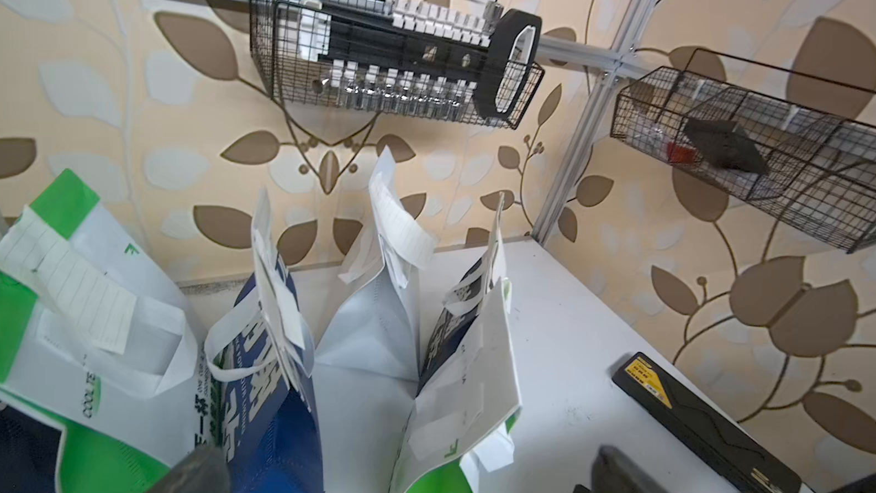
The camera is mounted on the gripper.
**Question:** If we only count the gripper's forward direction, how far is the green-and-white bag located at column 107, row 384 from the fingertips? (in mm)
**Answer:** 146

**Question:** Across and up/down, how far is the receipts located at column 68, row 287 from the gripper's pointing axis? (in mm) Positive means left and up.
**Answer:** [+255, -57]

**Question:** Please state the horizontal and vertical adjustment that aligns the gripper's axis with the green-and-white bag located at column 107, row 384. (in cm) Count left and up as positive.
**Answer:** [+22.7, -11.9]

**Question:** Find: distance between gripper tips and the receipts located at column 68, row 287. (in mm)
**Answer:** 314

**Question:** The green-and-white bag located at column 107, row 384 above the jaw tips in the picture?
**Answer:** yes

